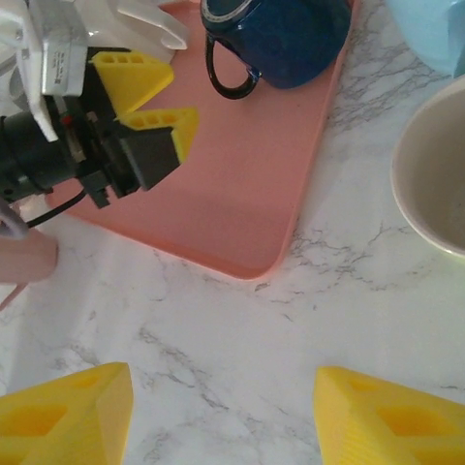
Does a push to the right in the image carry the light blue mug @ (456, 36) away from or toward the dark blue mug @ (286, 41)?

away from

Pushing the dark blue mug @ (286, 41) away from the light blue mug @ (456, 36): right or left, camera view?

left

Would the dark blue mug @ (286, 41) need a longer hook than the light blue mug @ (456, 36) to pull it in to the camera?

yes

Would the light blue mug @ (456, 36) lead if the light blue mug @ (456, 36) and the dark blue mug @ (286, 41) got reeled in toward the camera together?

yes

